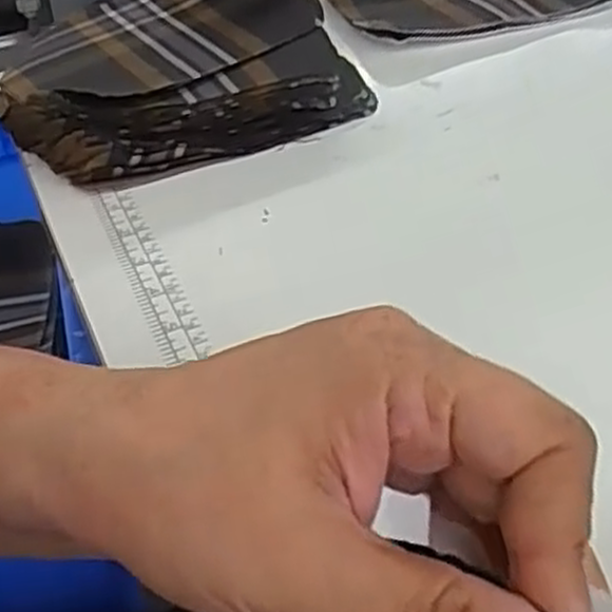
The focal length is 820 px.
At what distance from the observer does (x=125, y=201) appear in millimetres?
457

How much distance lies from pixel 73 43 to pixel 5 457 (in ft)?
1.292

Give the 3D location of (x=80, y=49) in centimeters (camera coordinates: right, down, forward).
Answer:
(-14.7, -16.8, 51.0)

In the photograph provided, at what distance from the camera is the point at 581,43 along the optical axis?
568 millimetres

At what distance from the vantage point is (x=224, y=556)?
0.576 ft

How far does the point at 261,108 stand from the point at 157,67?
0.074m

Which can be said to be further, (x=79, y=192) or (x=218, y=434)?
(x=79, y=192)

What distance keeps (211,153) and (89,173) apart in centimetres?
7.2

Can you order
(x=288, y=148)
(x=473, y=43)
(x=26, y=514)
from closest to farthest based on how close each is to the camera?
(x=26, y=514) < (x=288, y=148) < (x=473, y=43)

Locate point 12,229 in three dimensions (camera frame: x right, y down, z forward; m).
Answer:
(-0.246, -0.063, 0.665)

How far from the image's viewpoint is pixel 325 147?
0.502m

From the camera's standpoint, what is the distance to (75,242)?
1.448 feet

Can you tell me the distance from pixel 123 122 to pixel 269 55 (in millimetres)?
110

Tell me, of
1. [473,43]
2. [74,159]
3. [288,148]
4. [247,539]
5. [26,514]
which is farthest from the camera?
[473,43]

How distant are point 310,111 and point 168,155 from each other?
9.1cm

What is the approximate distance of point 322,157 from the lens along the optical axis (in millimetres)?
503

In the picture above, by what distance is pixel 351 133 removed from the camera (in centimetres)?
50.8

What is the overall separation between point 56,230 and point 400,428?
1.042 feet

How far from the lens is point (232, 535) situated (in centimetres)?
17.5

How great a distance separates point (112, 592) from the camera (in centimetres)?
51.8

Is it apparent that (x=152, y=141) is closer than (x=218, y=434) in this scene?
No

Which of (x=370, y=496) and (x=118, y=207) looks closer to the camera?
(x=370, y=496)

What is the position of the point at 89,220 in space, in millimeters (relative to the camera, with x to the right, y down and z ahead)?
(-121, -48, 448)
